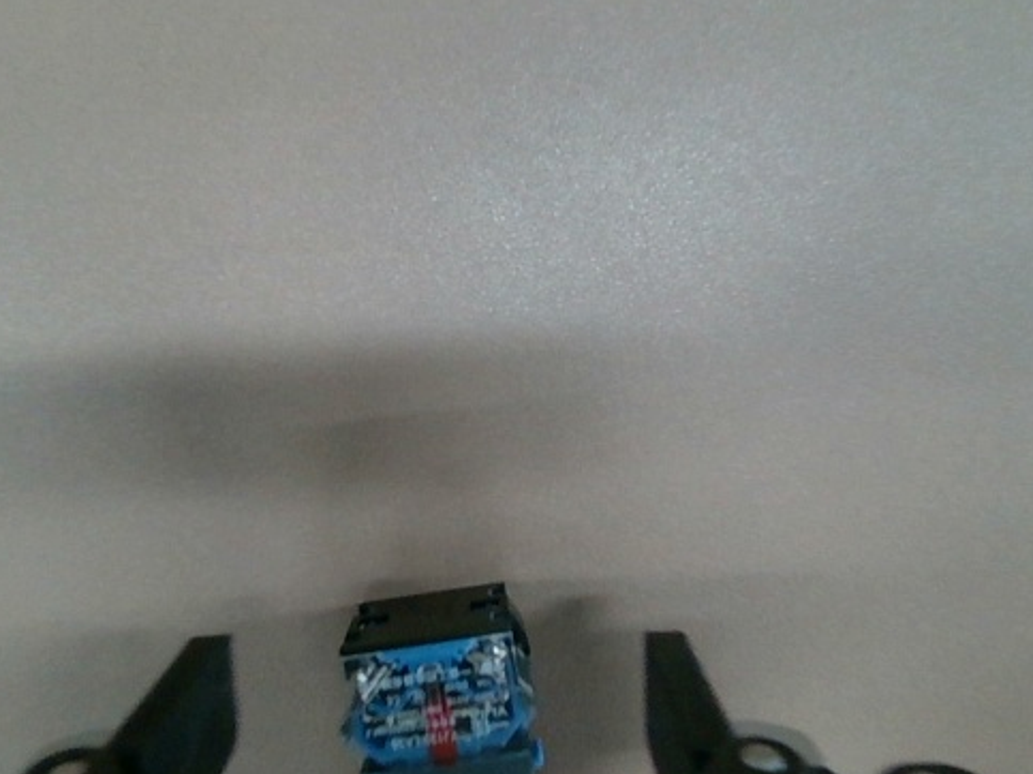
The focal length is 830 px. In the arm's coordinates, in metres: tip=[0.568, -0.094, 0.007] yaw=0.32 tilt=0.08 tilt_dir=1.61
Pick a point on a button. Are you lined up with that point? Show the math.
Button: pixel (435, 719)
Going straight down, the gripper lands at: (438, 659)
Gap right in the image ≈ 0.000 m
Gap up in the image ≈ -0.003 m
Image right, in the arm's axes = (cos(yaw), sin(yaw)) = (cos(0.32), sin(0.32)) = (0.949, 0.315)
Image up, in the arm's axes = (-sin(yaw), cos(yaw)) = (-0.315, 0.949)
Move = gap right × image right + gap up × image up = 0.000 × (0.949, 0.315) + (-0.003) × (-0.315, 0.949) = (0.001, -0.003) m
Target = tip + move = (0.568, -0.094) + (0.001, -0.003) = (0.569, -0.097) m
Length of the move = √(0.001² + (-0.003)²) = 0.003 m
Lined up (within 0.02 m)? 0.003 < 0.02, so yes
